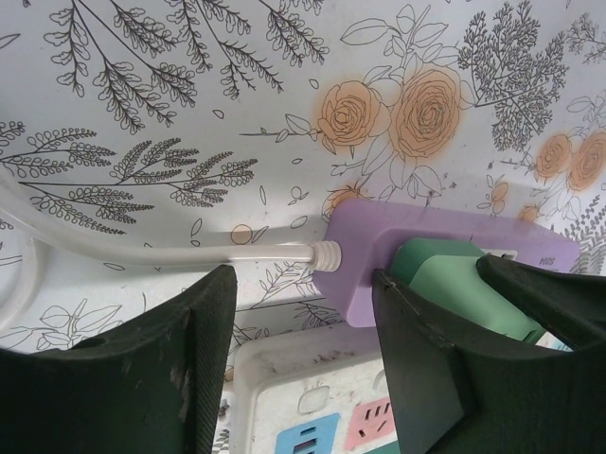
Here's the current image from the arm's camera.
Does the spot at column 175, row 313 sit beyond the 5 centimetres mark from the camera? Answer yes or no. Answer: yes
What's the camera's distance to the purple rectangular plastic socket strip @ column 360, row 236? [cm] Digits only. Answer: 15.1
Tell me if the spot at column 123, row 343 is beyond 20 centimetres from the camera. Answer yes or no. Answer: no
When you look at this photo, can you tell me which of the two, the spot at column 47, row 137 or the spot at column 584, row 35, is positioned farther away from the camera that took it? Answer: spot at column 584, row 35
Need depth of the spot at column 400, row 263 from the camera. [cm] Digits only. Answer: 14.7
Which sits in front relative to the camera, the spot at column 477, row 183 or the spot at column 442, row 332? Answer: spot at column 442, row 332
